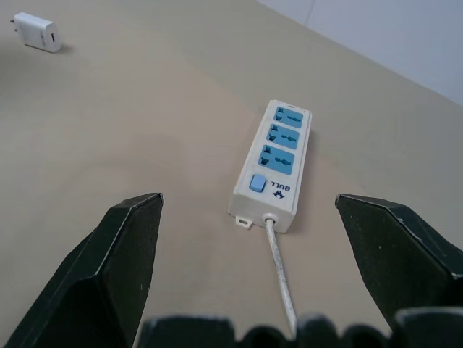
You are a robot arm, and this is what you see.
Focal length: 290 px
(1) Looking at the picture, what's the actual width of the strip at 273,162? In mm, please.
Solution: 54 mm
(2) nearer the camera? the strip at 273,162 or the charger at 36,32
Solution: The strip
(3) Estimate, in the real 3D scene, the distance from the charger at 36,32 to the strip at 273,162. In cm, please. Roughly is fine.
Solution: 37 cm
